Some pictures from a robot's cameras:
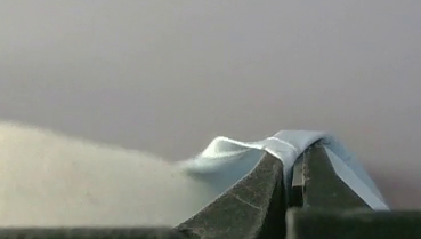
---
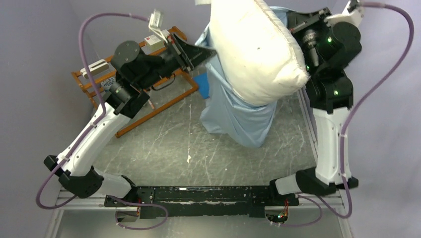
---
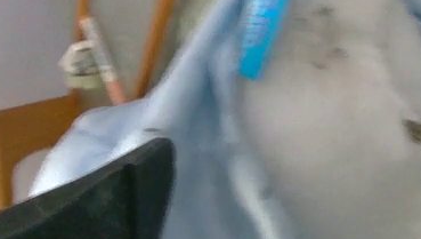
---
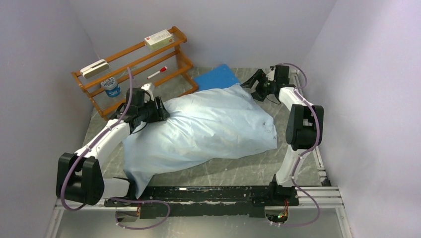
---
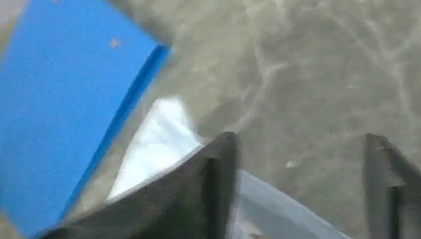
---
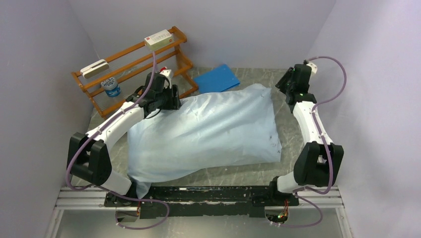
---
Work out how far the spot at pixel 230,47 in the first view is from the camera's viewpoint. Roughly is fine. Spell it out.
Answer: Six hundred thirty-nine millimetres
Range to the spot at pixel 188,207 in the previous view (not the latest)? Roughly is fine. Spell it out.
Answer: One hundred millimetres
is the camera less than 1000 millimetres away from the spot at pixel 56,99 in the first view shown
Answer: Yep
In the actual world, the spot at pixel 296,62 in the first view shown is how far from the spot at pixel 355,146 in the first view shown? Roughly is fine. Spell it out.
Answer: One hundred seventy-eight millimetres
